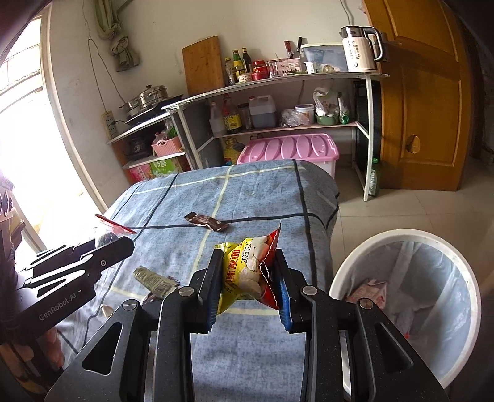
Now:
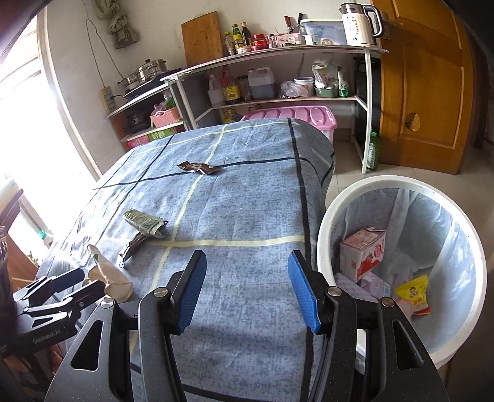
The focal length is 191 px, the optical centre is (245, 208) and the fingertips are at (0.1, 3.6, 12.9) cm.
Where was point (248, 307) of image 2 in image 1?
[263, 371]
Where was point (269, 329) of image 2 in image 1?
[282, 388]
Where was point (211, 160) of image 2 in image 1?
[218, 212]
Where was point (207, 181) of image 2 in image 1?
[217, 240]
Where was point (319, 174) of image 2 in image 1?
[324, 220]
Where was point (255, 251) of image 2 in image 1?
[268, 319]
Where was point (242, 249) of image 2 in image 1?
[255, 317]
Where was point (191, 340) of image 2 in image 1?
[213, 397]
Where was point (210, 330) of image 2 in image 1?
[230, 390]
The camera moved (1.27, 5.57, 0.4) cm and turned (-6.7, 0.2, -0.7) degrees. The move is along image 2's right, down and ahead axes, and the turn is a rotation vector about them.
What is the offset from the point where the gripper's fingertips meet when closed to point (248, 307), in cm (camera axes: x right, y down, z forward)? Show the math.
In image 1: (263, 371)
Lens distortion: too large to triangulate
Depth: about 14.4 cm
Right of the camera: about 0.2 cm
Down from the camera: about 8.3 cm
Offset = (right, down, depth) - fingertips = (0.2, 8.3, 14.4) - (0.1, 3.6, 12.9) = (0.1, 4.7, 1.5) cm
Between the fingers? no
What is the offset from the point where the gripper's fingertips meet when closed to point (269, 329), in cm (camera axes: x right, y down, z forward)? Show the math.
In image 1: (282, 388)
Lens distortion: too large to triangulate
Depth: about 12.7 cm
Right of the camera: about 1.8 cm
Down from the camera: about 9.5 cm
Offset = (right, down, depth) - fingertips = (1.8, 9.5, 12.7) - (0.1, 3.6, 12.9) = (1.7, 5.9, -0.2) cm
Between the fingers? no
